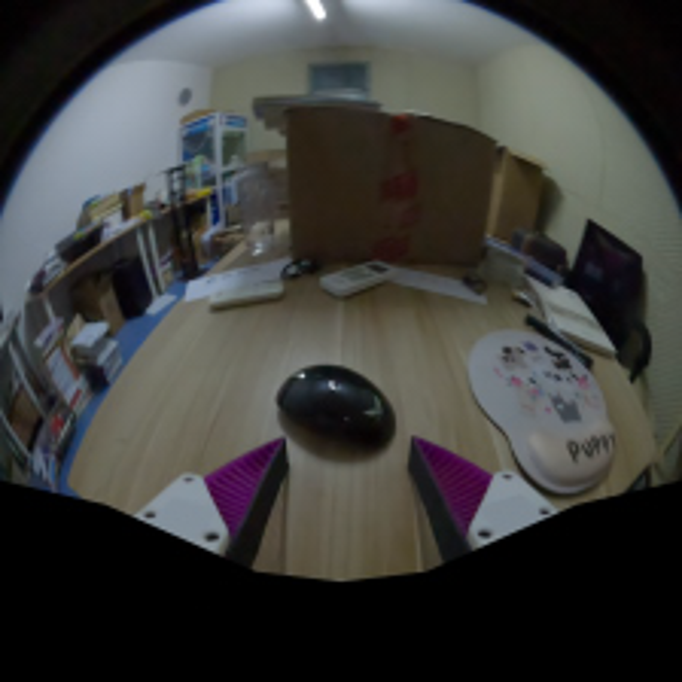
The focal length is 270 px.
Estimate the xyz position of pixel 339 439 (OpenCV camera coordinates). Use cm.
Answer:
(-0.2, 8.2, 20.8)

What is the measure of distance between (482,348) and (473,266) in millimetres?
322

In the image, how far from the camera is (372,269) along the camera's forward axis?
44.9 cm

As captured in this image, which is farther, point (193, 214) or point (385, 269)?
point (193, 214)

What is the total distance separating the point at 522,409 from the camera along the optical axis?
22.4 centimetres

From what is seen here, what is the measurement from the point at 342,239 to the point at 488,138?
393 mm

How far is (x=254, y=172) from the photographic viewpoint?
0.463m

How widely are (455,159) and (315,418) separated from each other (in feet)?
1.660

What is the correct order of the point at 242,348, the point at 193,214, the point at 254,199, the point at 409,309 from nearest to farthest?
the point at 242,348 → the point at 409,309 → the point at 254,199 → the point at 193,214

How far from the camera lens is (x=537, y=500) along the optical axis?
64mm

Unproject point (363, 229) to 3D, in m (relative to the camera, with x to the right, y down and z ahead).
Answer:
(0.042, -0.209, 0.474)

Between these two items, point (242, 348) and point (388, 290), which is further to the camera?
point (388, 290)

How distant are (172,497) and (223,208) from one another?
331.9 centimetres

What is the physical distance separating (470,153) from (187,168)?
129.10 inches

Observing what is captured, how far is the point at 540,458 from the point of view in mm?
173

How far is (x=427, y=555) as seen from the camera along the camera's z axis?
0.129m

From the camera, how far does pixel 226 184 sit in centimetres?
260.0

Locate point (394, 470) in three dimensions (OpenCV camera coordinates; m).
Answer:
(0.041, 0.102, 0.189)

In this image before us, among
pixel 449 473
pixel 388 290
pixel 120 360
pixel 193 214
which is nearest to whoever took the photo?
pixel 449 473

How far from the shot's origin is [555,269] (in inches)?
54.26

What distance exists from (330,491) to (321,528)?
3.1 cm

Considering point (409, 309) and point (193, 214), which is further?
point (193, 214)

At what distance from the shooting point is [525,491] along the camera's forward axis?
0.242ft
